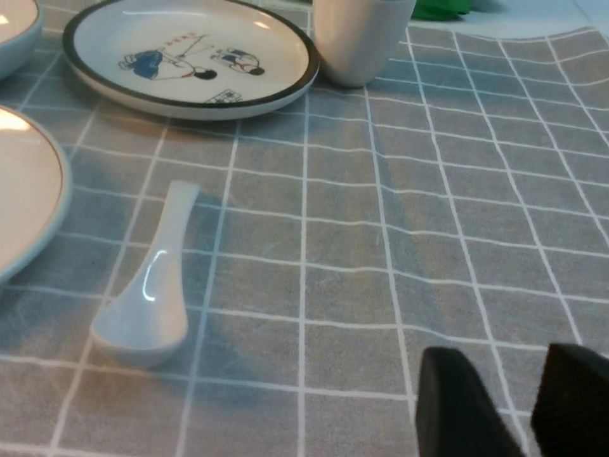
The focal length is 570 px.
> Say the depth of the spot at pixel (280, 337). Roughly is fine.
11 inches
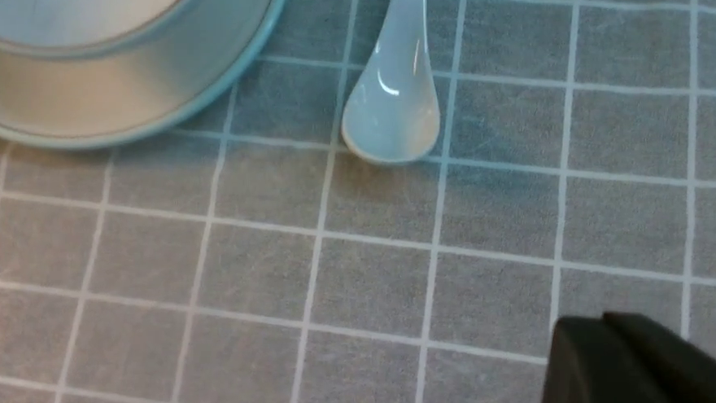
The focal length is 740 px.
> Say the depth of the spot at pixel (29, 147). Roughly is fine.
13 inches
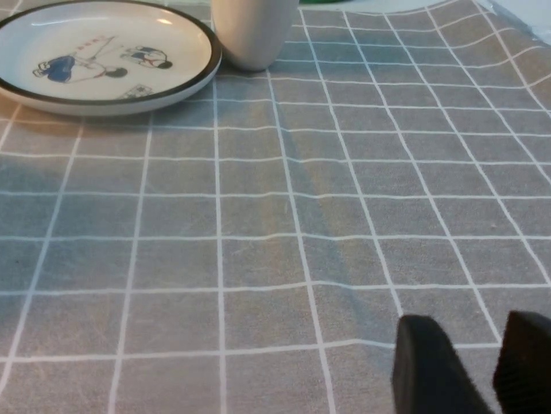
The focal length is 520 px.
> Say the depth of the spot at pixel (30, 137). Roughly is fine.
14 inches
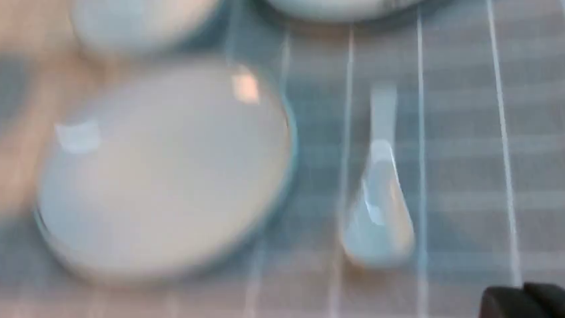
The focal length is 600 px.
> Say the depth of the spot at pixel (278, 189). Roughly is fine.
14 inches
